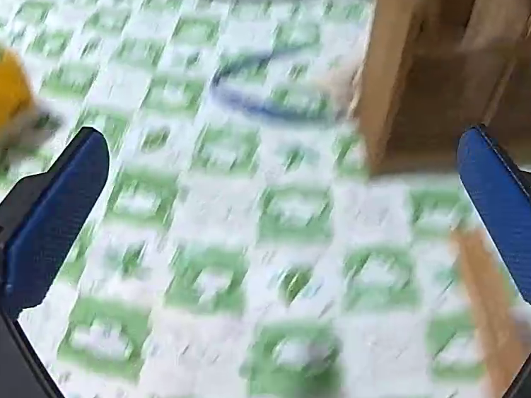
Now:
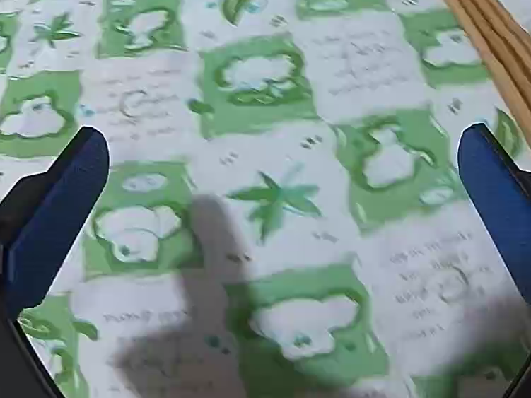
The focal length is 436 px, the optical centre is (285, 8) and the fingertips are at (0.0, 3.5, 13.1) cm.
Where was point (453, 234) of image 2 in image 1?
out of view
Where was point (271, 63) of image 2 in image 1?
[313, 349]
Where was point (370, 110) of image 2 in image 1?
[382, 395]
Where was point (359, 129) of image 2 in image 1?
out of view
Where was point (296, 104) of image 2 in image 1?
[325, 382]
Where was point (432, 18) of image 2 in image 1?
[455, 318]
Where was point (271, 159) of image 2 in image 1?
out of view
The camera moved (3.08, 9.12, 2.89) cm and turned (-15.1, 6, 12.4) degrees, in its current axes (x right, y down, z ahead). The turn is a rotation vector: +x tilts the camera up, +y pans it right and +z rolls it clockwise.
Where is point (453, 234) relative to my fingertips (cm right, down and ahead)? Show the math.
In image 1: out of view, so can't triangulate
Depth ≈ 12.6 cm
Right of the camera ≈ 5.7 cm
Down from the camera ≈ 7.7 cm
Offset = (right, down, depth) - fingertips = (5.7, 7.7, 12.6) - (0.0, 3.5, 13.1) = (5.7, 4.2, -0.5) cm
Between the fingers? no
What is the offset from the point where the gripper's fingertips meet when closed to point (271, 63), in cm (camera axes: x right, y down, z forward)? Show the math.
In image 1: (313, 349)
Lens distortion: too large to triangulate
Depth ≈ 17.9 cm
Right of the camera = (x - centre x) * depth / focal length = (271 - 285) * 17.9 / 436 = -0.6 cm
Down from the camera = (y - centre y) * depth / focal length = (63 - 8) * 17.9 / 436 = 2.3 cm
Offset = (right, down, depth) - fingertips = (-0.6, 2.3, 17.9) - (0.0, 3.5, 13.1) = (-0.6, -1.2, 4.8) cm
Between the fingers? no
